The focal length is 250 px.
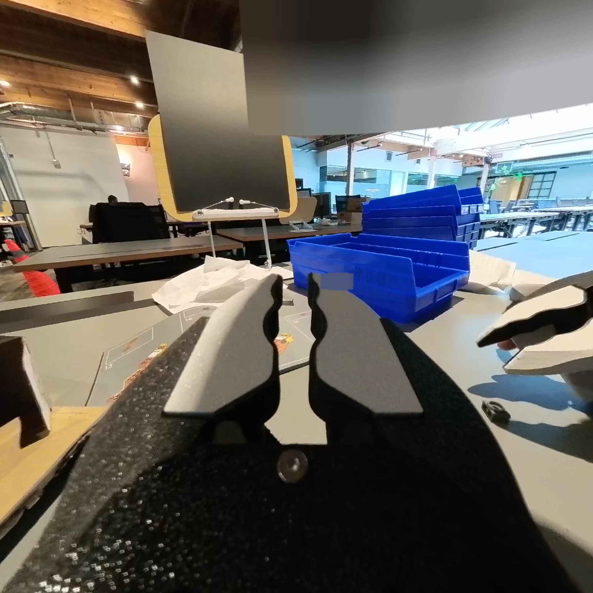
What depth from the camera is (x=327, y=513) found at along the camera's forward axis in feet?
0.141

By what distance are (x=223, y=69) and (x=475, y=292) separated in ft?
2.625

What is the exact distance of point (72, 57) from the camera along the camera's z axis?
12.366ft

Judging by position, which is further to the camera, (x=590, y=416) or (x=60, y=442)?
(x=590, y=416)

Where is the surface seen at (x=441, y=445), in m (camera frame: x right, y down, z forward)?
(0.033, 0.034, 0.056)

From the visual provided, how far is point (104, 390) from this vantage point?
0.242 metres

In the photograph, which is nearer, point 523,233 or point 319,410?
point 319,410

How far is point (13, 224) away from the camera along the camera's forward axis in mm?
4124

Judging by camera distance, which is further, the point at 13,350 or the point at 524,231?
the point at 524,231

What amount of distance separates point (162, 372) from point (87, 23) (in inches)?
199.41

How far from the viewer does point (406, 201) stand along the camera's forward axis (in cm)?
71.7

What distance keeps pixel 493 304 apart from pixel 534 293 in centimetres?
24.1

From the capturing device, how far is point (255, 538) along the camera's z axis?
1.59 inches

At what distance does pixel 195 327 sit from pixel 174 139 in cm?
64.6

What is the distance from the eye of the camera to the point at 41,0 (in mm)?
2758

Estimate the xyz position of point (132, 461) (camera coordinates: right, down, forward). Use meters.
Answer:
(-0.035, 0.035, 0.053)

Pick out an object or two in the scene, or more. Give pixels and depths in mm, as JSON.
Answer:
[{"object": "stand", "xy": [218, 160], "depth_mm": 603}, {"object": "open instruction booklet", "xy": [134, 353], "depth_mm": 279}]

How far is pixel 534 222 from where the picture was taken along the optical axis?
175.79 inches
